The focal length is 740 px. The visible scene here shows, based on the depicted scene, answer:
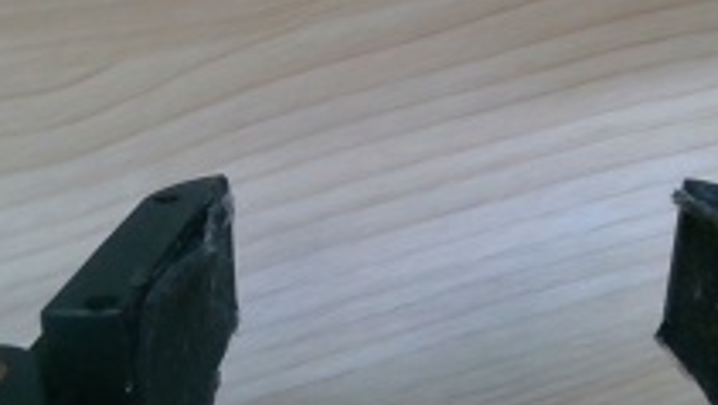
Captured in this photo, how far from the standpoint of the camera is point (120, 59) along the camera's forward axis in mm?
161

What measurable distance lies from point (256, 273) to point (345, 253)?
0.054 feet

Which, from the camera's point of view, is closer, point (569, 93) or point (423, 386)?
point (423, 386)

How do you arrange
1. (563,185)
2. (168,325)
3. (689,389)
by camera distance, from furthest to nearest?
(563,185) → (689,389) → (168,325)

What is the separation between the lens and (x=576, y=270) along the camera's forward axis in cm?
13.6

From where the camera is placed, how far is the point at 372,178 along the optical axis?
146 millimetres

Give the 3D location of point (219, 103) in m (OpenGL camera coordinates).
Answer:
(-0.029, 0.021, -0.155)

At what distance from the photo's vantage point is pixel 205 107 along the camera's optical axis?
0.15m

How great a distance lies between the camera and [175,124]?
0.15 metres

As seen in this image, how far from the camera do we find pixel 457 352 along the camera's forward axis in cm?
12.8

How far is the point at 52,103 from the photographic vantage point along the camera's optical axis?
15.5 cm

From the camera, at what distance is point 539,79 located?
6.26 inches

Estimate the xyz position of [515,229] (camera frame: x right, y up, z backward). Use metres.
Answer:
(0.030, -0.005, -0.140)

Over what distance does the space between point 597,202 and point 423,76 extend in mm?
45

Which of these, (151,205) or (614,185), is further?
(614,185)

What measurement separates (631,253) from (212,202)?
0.08 meters

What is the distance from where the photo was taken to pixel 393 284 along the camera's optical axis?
0.14 metres

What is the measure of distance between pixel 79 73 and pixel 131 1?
0.02 metres

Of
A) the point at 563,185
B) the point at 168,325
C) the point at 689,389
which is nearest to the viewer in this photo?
the point at 168,325

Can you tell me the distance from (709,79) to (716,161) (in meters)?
0.02

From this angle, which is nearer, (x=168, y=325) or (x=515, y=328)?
(x=168, y=325)

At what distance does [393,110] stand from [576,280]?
0.167 ft

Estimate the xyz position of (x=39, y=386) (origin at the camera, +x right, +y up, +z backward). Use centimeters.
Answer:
(-2.8, -1.6, -6.6)
